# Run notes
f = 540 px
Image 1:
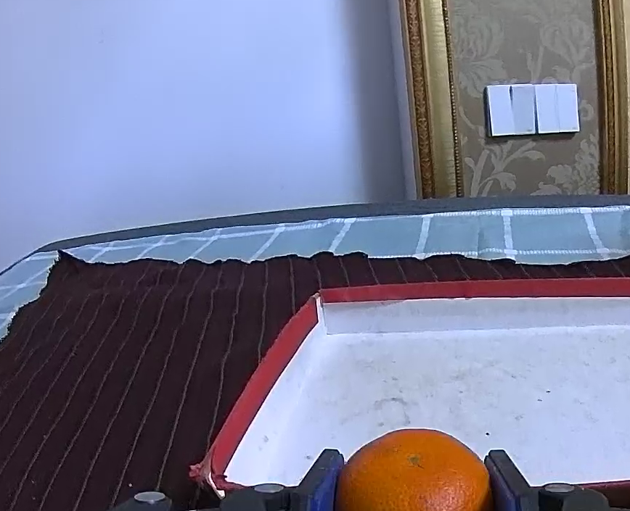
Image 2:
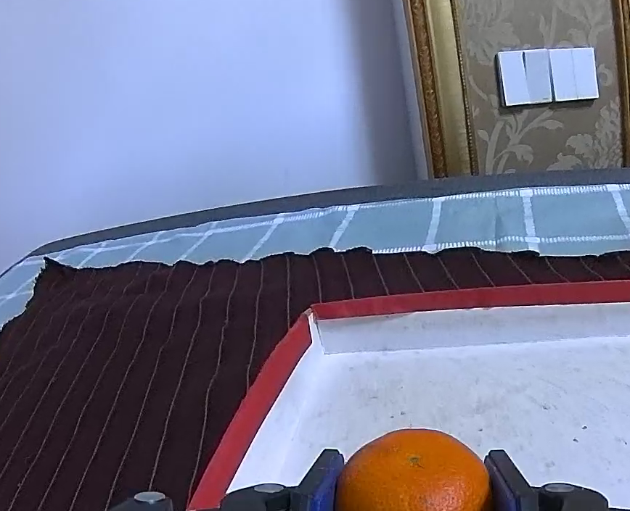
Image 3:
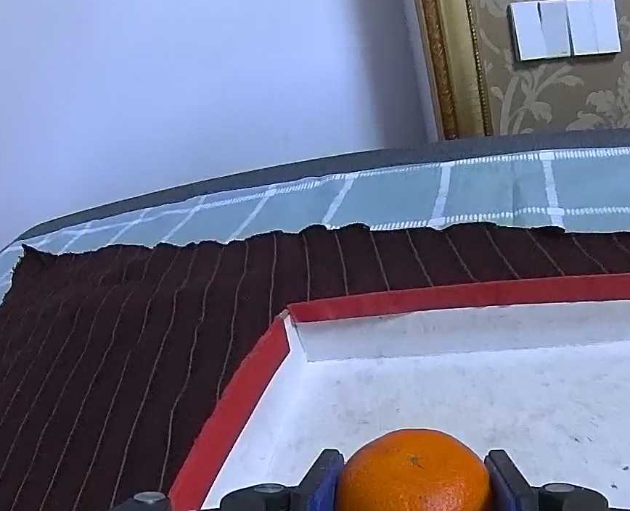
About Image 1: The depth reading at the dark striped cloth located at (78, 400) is 36 cm.
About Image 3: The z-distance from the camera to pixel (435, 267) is 33 cm.
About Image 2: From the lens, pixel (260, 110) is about 91 cm away.
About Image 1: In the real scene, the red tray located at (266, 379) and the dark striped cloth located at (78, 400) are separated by 17 cm, point to point.
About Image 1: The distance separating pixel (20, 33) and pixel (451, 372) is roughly 105 cm.
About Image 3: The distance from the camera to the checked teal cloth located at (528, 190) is 41 cm.
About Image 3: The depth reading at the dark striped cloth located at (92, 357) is 35 cm.
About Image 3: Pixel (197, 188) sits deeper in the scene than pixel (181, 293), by 27 cm.
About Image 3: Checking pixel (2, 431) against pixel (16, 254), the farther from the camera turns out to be pixel (16, 254).
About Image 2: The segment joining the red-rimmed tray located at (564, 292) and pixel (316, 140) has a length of 70 cm.
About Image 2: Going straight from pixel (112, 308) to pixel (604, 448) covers 42 cm.
